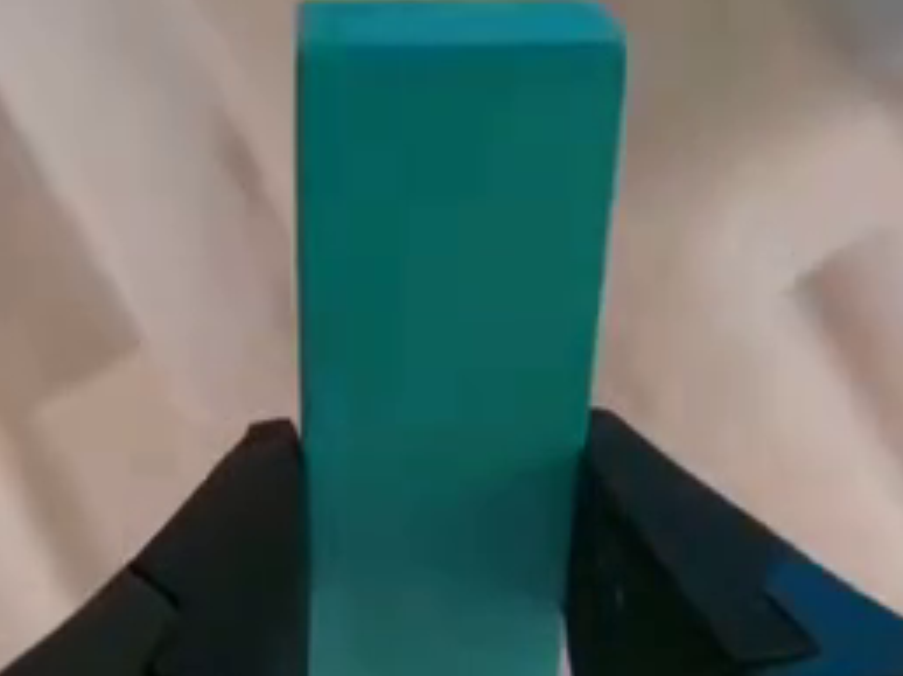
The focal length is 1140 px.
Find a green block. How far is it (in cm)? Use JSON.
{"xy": [456, 92], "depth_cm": 8.2}
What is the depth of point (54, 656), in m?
0.064
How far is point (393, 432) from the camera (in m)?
0.093
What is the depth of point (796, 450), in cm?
26.5
